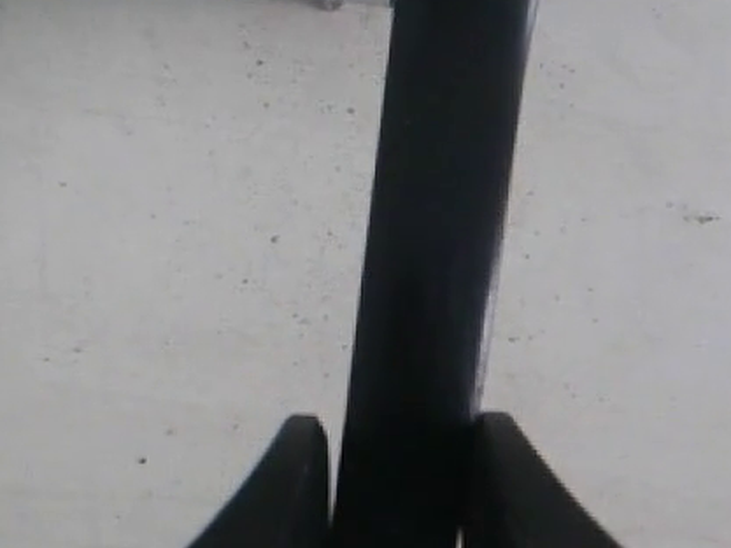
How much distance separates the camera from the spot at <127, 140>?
18.9 cm
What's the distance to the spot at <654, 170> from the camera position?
18.6 cm
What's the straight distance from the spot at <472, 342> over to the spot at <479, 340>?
0.1 cm
